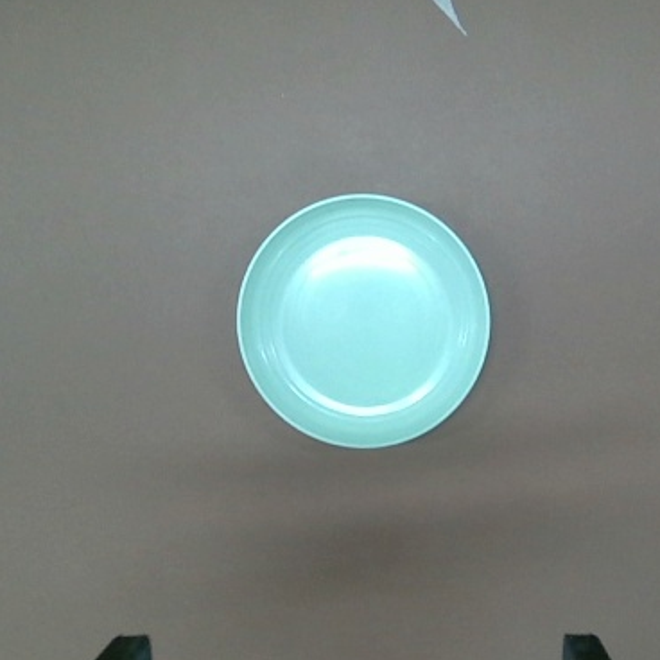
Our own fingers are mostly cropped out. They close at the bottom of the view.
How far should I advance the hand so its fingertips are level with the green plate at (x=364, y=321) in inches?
roughly 16.0 inches
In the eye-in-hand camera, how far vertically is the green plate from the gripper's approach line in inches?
up 3.2 inches
